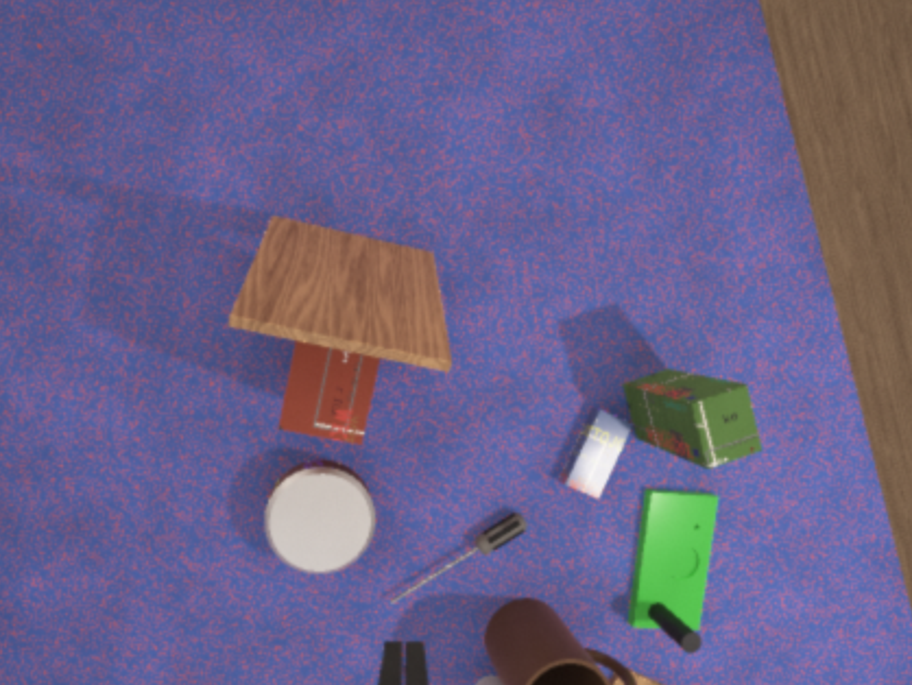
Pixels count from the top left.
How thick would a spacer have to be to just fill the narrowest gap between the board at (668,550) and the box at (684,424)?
45mm
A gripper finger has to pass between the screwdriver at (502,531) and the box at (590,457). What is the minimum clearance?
43mm
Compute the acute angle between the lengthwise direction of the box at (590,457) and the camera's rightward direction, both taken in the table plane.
66 deg
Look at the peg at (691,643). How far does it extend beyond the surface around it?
56mm
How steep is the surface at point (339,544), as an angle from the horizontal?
0 deg
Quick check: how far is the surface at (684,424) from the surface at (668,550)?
153mm
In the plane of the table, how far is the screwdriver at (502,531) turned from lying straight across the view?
30 deg
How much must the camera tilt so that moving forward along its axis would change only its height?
12 deg
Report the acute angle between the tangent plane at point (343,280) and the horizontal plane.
65 deg
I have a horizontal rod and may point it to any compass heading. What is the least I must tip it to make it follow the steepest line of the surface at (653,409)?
90 deg
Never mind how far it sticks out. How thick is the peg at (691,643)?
17mm
